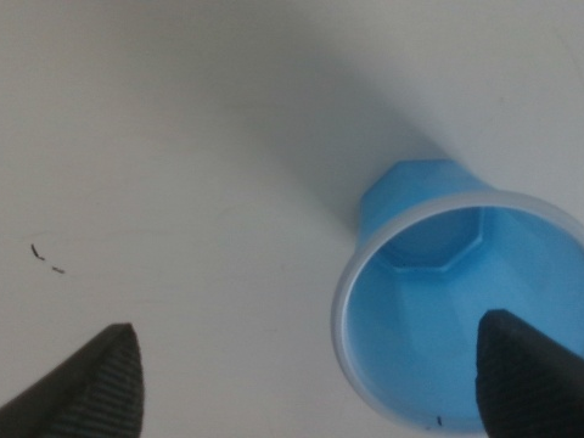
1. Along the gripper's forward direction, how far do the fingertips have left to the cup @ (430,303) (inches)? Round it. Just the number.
3
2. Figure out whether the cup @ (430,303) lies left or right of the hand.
right
